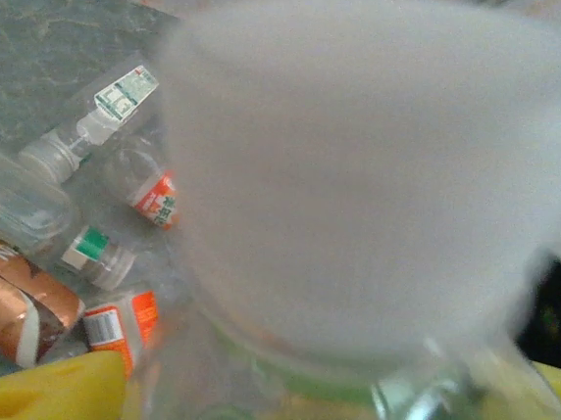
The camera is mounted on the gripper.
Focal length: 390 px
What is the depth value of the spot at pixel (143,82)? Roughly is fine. 386 mm.
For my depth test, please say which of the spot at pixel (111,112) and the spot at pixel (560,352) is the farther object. The spot at pixel (111,112).
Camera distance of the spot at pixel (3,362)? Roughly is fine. 281 mm.
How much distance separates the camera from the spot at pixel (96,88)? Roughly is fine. 351 mm.
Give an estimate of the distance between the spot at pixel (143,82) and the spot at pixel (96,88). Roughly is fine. 49 mm.
